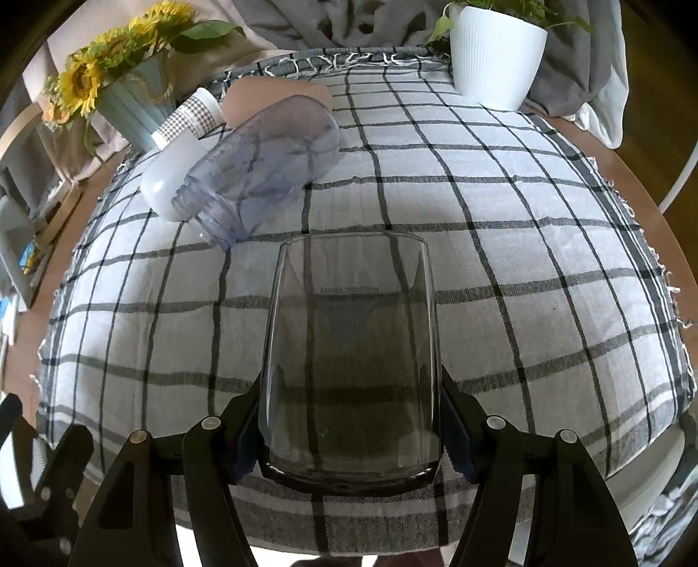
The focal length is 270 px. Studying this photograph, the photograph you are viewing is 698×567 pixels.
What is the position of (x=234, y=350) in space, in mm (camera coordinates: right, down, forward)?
(-69, 30, 144)

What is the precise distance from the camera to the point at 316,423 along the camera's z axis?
8.0 centimetres

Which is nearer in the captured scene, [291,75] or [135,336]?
[135,336]

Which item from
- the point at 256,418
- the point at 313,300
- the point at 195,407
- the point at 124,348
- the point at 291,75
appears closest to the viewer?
the point at 256,418

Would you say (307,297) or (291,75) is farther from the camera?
(291,75)

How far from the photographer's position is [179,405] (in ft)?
0.428

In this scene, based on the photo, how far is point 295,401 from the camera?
0.084 meters

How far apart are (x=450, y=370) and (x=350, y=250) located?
0.261 feet

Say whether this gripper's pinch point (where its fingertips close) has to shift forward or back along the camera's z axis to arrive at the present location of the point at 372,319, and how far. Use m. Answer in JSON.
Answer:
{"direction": "back", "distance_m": 0.033}

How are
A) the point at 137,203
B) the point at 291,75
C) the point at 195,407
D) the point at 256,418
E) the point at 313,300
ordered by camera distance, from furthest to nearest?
the point at 291,75, the point at 137,203, the point at 195,407, the point at 313,300, the point at 256,418

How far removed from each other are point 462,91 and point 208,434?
1.509 feet

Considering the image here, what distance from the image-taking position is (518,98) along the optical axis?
24.7 cm

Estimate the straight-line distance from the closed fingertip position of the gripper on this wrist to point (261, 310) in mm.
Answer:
68

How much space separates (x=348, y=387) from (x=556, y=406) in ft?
0.409

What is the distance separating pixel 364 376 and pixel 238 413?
0.147ft

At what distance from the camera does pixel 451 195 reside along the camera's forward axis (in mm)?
186

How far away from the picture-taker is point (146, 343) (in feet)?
0.496

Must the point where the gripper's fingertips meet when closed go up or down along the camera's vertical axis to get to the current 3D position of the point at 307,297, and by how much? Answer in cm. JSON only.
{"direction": "up", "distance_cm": 3.7}

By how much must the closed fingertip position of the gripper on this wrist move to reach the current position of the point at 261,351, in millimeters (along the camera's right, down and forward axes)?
(-52, -7, 14)

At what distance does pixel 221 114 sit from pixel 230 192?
25.0 cm

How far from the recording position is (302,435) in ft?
0.254

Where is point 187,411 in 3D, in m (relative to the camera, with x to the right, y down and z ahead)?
(-0.099, 0.067, 0.129)

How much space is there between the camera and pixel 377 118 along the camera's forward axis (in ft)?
0.819

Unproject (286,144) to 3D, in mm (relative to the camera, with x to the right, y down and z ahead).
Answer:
(-43, -103, 152)

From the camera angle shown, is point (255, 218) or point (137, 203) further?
point (137, 203)

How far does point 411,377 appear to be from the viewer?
88 mm

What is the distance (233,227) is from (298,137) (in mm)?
75
